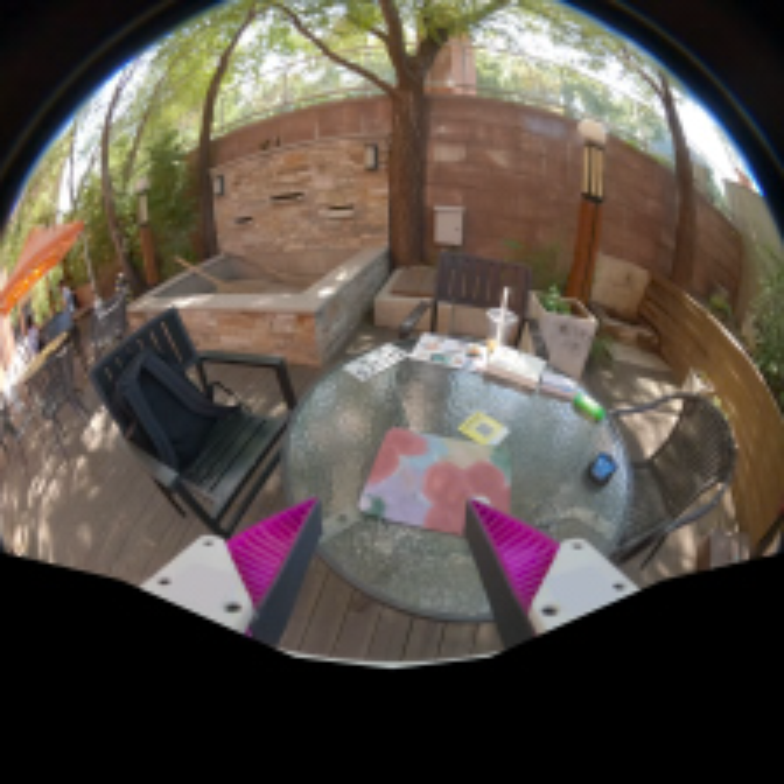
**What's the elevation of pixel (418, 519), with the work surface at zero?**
About 0.0 cm

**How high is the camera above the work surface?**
About 44.5 cm

